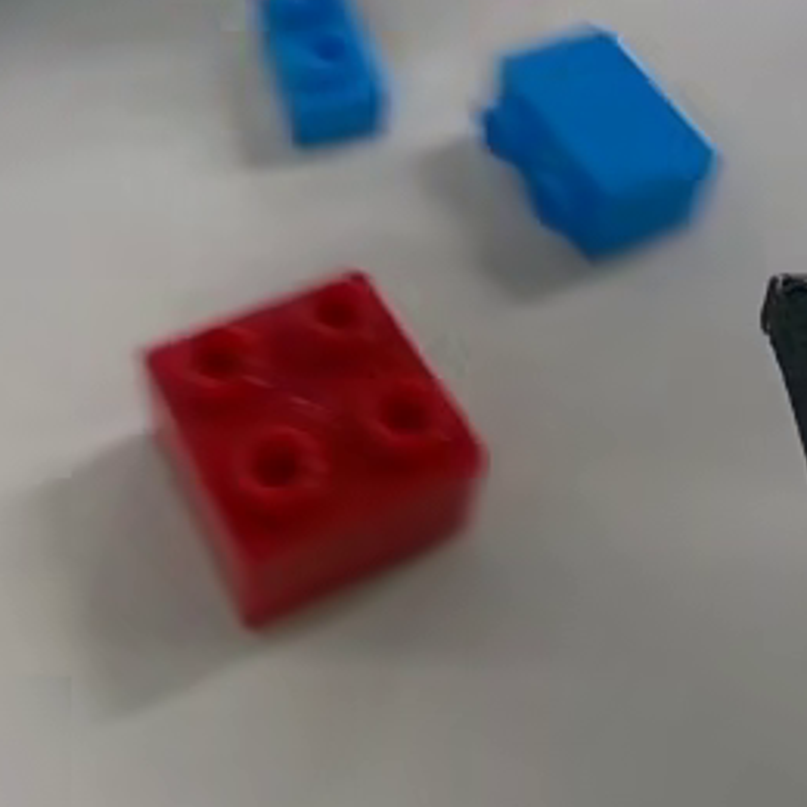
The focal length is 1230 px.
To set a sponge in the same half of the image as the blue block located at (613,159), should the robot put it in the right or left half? right
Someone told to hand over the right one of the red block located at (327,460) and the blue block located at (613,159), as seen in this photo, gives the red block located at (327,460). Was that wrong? yes
